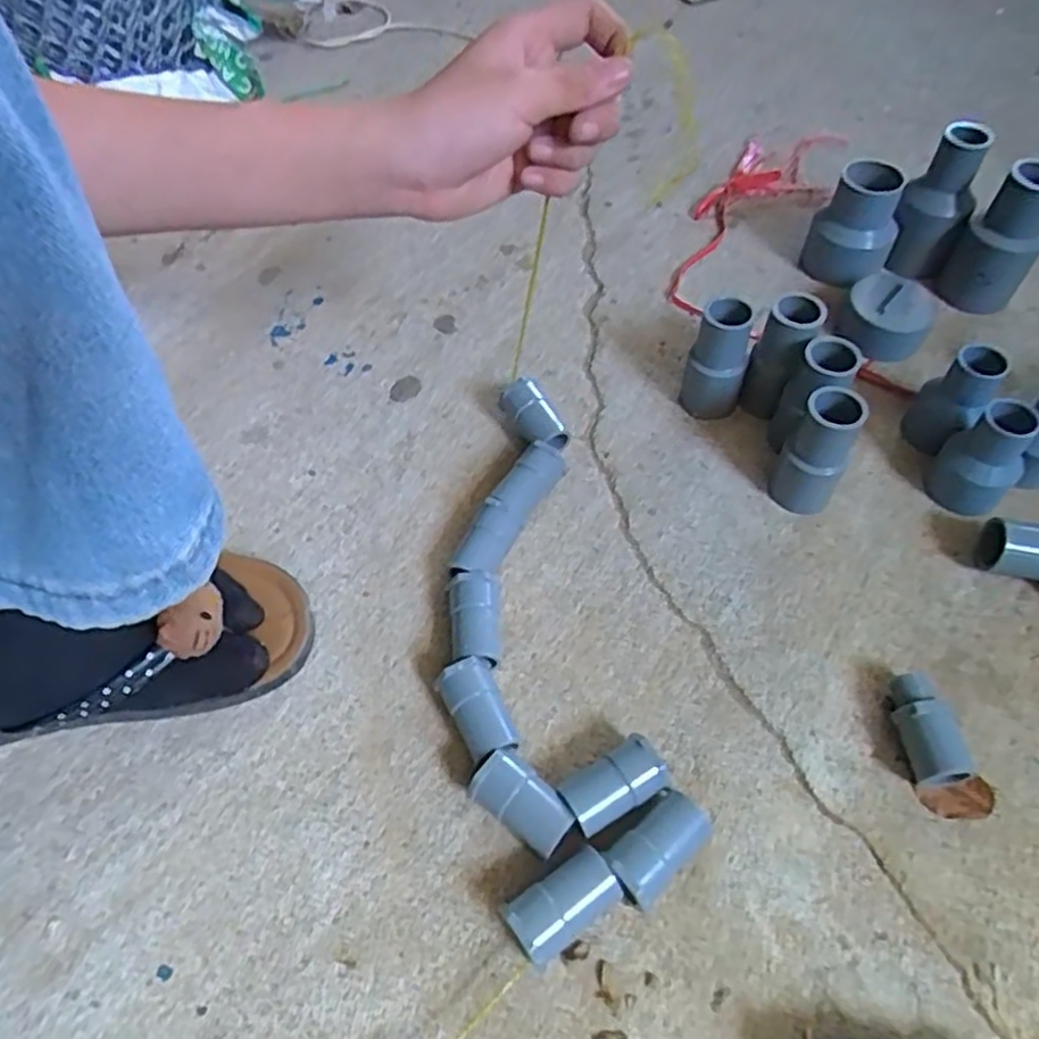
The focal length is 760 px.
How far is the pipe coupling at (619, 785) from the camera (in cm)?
38.6
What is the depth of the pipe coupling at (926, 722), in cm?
40.2
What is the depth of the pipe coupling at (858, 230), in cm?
60.0
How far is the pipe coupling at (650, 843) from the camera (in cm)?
36.9
